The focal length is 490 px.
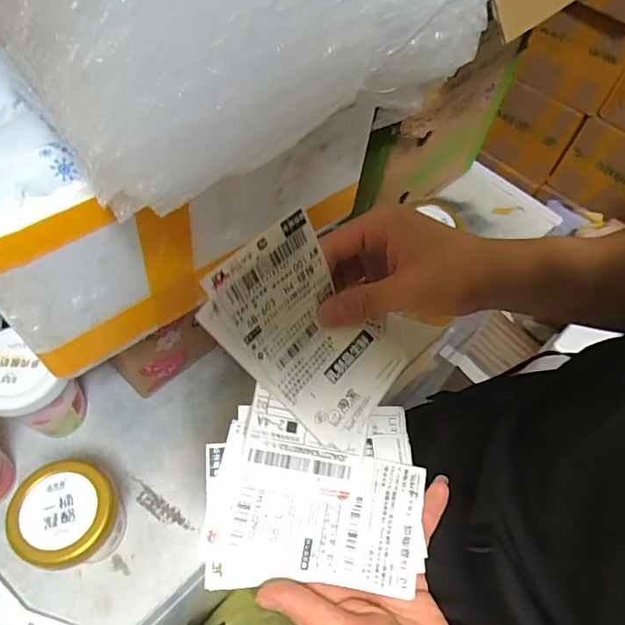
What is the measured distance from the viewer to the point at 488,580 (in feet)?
1.045

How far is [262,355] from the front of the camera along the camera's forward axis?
0.943 ft

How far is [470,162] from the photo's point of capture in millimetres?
855

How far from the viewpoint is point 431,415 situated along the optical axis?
19.22 inches

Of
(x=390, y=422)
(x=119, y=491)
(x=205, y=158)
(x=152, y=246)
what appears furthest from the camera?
(x=119, y=491)

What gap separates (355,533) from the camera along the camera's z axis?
300 millimetres

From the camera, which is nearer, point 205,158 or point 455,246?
point 205,158

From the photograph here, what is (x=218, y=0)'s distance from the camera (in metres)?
0.223

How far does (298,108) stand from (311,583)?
10.81 inches

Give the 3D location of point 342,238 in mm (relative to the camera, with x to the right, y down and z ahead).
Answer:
(19, -47, 311)

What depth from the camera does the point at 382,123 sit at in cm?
42.9

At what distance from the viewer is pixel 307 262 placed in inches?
11.73

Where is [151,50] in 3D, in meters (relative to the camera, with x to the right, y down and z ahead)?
(-0.071, -0.115, 0.218)

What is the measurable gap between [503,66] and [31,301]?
66.6 cm

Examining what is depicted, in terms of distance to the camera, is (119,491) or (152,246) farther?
(119,491)

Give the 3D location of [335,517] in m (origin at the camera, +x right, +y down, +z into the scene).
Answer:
(0.014, 0.127, 0.300)

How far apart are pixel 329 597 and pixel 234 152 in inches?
10.18

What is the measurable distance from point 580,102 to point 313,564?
152.5 centimetres

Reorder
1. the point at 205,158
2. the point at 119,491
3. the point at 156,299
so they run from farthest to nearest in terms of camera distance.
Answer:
the point at 119,491
the point at 156,299
the point at 205,158

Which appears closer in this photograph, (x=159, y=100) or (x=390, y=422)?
(x=159, y=100)

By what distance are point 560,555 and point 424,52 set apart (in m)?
0.309

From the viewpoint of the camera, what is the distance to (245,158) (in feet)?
0.930

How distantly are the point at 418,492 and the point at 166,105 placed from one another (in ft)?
0.885
